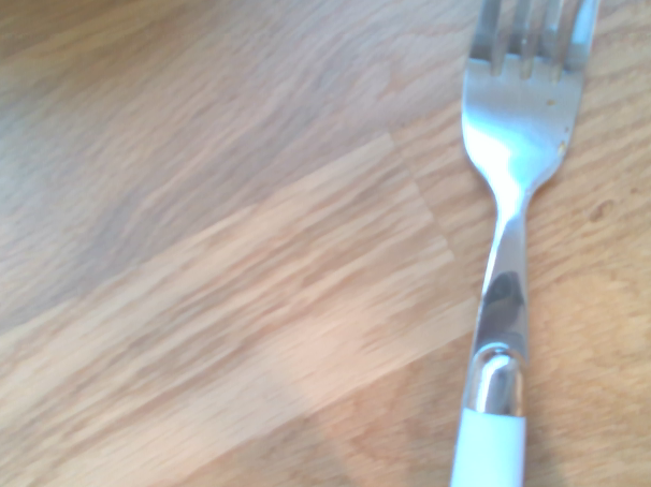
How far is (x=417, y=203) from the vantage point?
171 millimetres

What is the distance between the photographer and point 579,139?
0.168 m

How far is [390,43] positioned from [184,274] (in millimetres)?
82

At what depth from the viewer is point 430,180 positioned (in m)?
0.171

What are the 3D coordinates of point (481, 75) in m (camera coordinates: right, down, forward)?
(0.040, -0.043, 0.167)

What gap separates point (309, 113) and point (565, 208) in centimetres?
7.1

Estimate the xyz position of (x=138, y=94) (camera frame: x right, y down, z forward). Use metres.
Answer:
(-0.050, -0.040, 0.176)

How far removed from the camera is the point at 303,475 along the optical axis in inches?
6.62

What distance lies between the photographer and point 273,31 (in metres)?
0.176

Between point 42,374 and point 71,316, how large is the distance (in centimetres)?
1.7

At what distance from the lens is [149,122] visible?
0.175 meters

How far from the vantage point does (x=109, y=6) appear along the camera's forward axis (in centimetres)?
17.8

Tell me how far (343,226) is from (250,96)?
0.043 meters

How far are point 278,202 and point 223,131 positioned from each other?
0.024 meters

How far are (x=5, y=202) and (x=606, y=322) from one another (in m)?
0.159

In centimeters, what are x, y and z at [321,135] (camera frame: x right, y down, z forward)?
(-0.1, -2.9, 17.3)

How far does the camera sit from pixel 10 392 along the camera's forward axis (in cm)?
17.2

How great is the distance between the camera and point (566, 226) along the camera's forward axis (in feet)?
0.548
